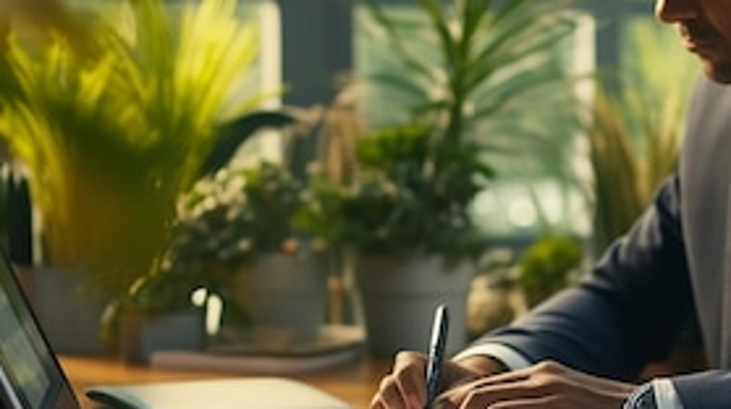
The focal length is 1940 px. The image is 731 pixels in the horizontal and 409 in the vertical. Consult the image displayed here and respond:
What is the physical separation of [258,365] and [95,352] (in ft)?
1.26

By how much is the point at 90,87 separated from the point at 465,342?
2838 mm

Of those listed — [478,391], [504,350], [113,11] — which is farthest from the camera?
[504,350]

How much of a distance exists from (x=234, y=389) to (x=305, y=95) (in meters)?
1.98

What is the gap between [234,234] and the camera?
3089 millimetres

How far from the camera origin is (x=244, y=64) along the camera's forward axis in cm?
337

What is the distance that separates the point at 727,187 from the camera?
8.59ft

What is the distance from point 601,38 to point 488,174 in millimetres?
1567

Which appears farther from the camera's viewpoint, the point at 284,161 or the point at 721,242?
the point at 284,161

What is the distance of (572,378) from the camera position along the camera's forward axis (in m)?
1.80

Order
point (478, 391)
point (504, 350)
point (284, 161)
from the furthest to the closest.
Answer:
point (284, 161), point (504, 350), point (478, 391)

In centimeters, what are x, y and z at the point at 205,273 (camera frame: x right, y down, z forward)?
(-25, 11, 305)

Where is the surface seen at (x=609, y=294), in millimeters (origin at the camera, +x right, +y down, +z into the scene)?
(341, 127, 2711)

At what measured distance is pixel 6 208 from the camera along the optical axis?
10.1 feet

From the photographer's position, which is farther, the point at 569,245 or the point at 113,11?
the point at 569,245

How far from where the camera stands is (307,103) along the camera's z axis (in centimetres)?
429

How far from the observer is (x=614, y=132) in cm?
341

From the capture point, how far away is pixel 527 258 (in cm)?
325

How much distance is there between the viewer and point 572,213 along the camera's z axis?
15.1ft

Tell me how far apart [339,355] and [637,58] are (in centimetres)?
197

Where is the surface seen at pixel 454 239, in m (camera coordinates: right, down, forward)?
(0.14, 0.06, 3.08)

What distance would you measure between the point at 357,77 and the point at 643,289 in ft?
4.18

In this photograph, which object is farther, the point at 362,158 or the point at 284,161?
the point at 284,161
